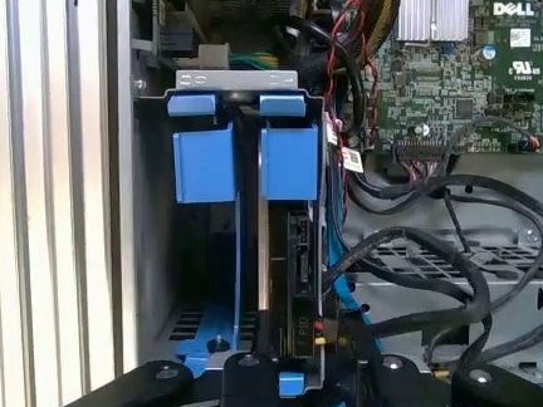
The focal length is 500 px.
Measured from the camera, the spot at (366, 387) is 4.5 inches away.
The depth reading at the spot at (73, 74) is 12.9 inches.
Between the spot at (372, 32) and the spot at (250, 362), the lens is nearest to the spot at (250, 362).
